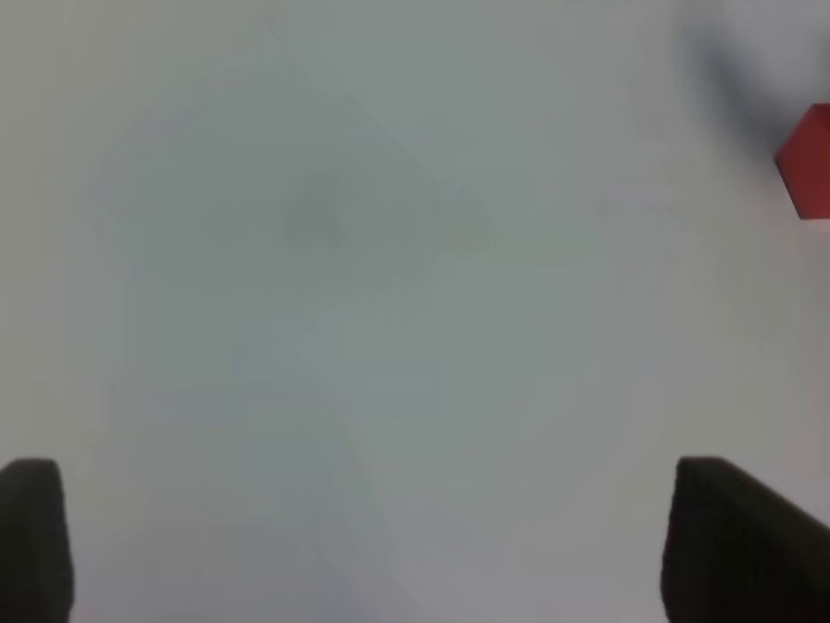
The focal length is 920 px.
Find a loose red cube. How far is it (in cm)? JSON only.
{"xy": [806, 164], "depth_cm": 44.0}
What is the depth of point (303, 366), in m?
0.384
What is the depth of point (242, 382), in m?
0.379
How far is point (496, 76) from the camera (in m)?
0.484
